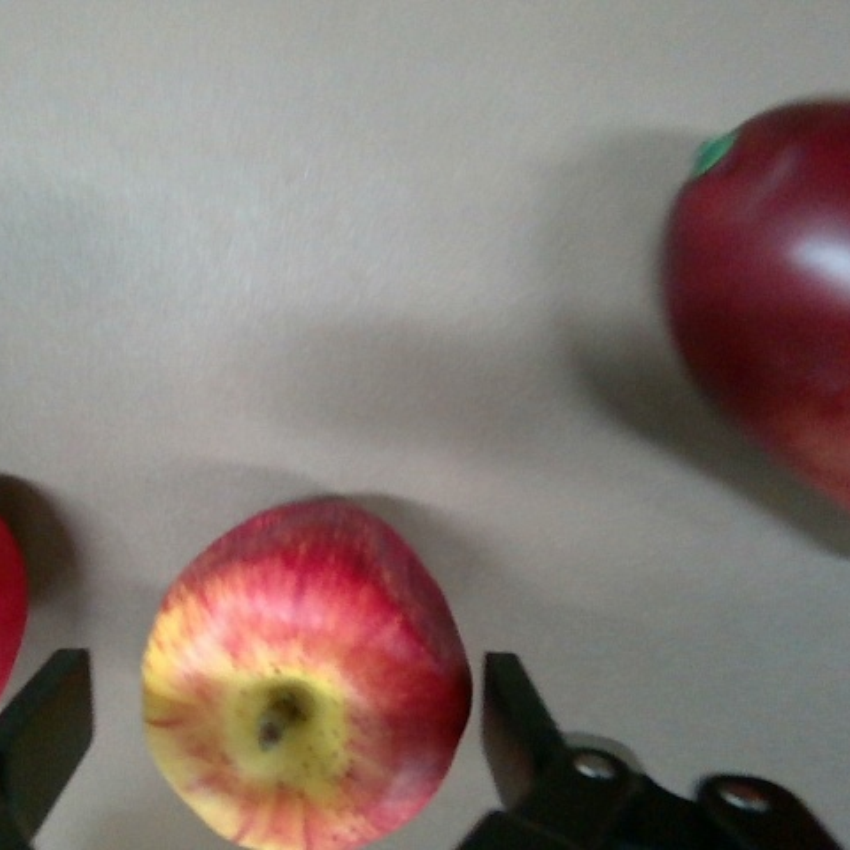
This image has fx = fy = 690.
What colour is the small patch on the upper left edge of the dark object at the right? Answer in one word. Green
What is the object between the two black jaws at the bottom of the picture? It is a red and yellow apple.
From the tips of the fingers, how far is it to the dark red fruit seen at (803,301)? In centimeters, please. Format: JSON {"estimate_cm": 13.4}
The apple seen at (309,693) closer than 2.7 centimeters to the fingertips? Format: JSON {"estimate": false}
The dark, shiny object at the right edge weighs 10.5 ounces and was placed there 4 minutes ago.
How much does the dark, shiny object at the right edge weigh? 10.5 ounces
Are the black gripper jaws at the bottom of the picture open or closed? Open
